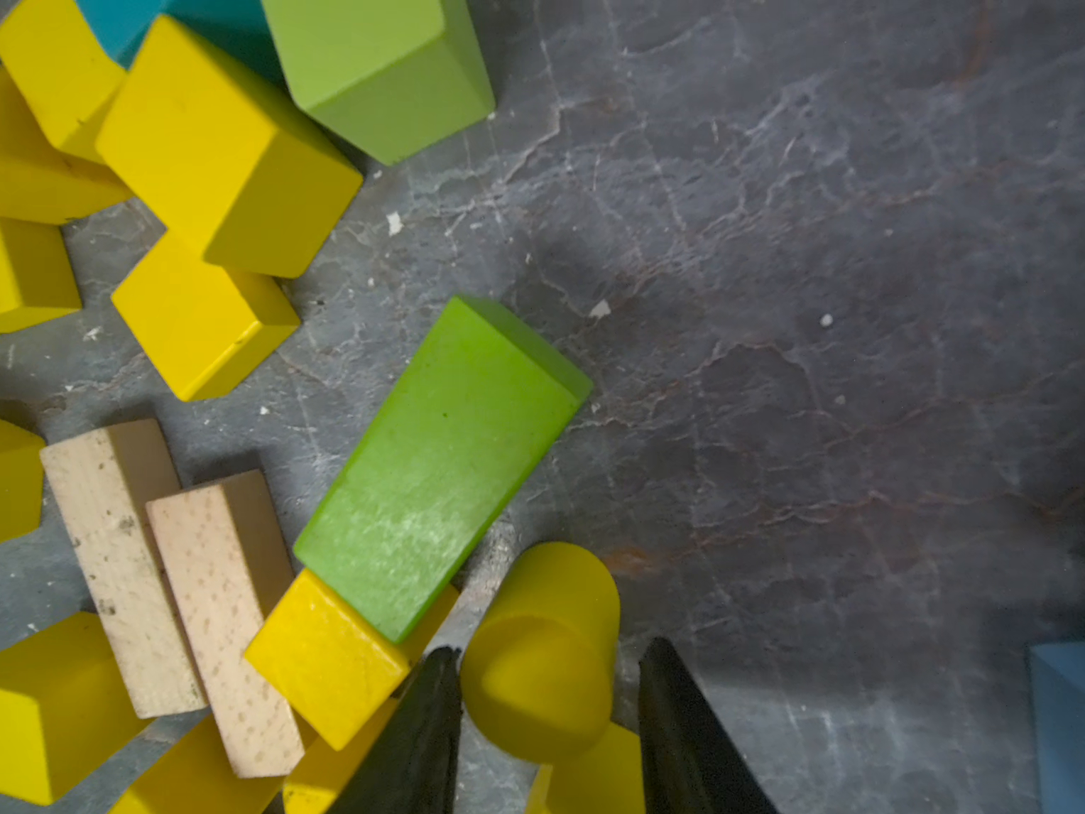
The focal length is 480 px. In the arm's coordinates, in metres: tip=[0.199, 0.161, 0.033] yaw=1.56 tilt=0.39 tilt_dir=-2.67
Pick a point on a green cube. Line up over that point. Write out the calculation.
Green cube: at (482, 403)
Spot straight below the gripper: (567, 613)
Error right in the picture ≈ -0.012 m
Error up in the picture ≈ 0.053 m
Picture right, in the arm's axes = (cos(yaw), sin(yaw)) = (cos(1.56), sin(1.56)) = (0.011, 1.000)
Picture up, in the arm's axes = (-sin(yaw), cos(yaw)) = (-1.000, 0.011)
Move = error right · picture right + error up · picture up = -0.012 · (0.011, 1.000) + 0.053 · (-1.000, 0.011) = (-0.053, -0.011) m
New position = tip + move = (0.199, 0.161) + (-0.053, -0.011) = (0.146, 0.150) m
Distance to move = √((-0.053)² + (-0.011)²) = 0.054 m
Already lined up (within 0.02 m)? 0.054 ≥ 0.02, so no
